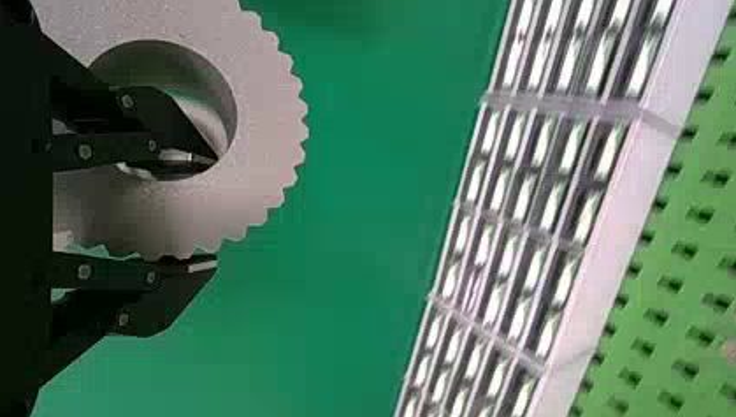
Question: If I'm looking through this camera, how far away is the point at x=698, y=319? [inches] Round it. Don't use digits.
Answer: Nineteen inches.

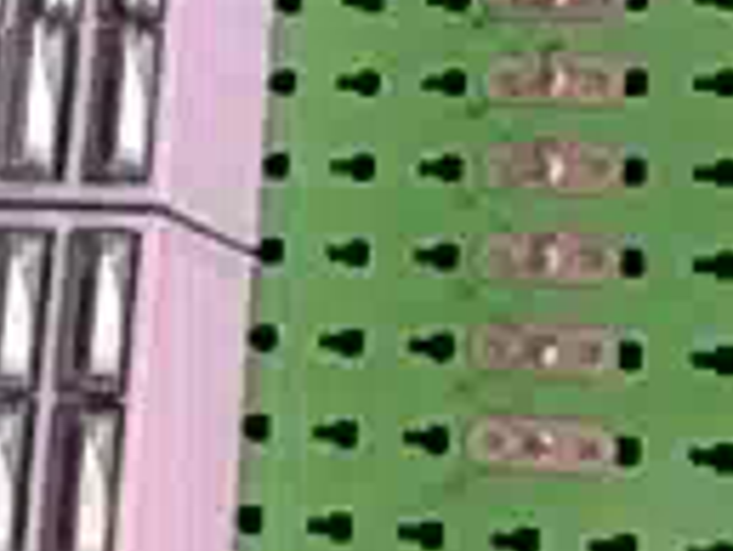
Question: If I'm looking through this camera, how far away is the point at x=82, y=326? [inches] Round it. Don't use digits.
Answer: Twenty-two inches.

